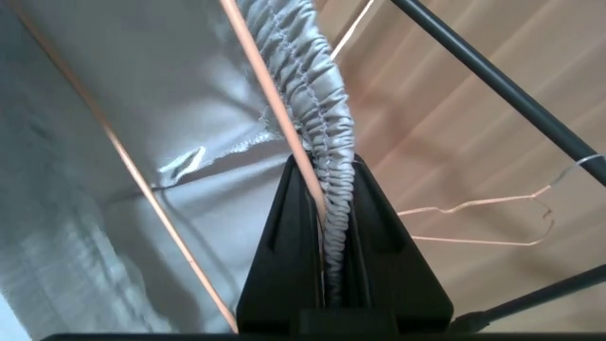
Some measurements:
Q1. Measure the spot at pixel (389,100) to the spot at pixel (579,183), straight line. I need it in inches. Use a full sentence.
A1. distance from the spot at pixel (389,100) to the spot at pixel (579,183) is roughly 16.4 inches

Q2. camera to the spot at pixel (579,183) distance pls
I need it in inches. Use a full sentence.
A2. The spot at pixel (579,183) appears at a camera distance of 24.1 inches.

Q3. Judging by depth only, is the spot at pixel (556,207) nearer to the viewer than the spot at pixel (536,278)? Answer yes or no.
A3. yes

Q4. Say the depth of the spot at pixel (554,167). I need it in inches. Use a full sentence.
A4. Seen from the camera, the spot at pixel (554,167) lies at a depth of 24.5 inches.

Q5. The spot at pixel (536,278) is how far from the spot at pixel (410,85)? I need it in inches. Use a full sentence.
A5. From the spot at pixel (410,85) to the spot at pixel (536,278) it is 23.1 inches.

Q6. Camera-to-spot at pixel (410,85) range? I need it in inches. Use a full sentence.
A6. From the viewpoint of this photo, the spot at pixel (410,85) is 26.5 inches away.

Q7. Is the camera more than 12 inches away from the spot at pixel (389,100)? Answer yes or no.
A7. yes

